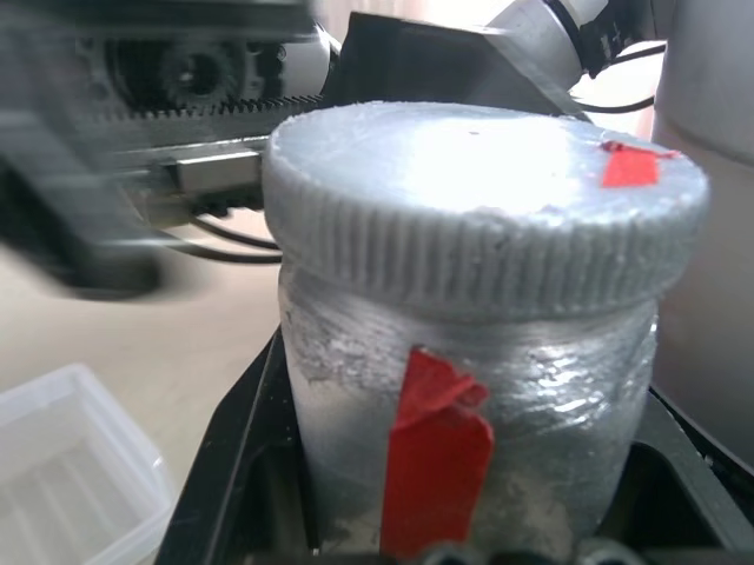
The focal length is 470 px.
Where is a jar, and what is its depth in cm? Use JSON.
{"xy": [460, 232], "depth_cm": 4.9}
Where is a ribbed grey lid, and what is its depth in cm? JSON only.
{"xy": [430, 224], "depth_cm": 5.0}
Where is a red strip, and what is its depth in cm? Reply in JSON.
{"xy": [441, 440], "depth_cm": 5.5}
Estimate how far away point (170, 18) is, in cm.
8.7
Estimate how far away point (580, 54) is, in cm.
27.0
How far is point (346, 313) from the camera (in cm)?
5.5
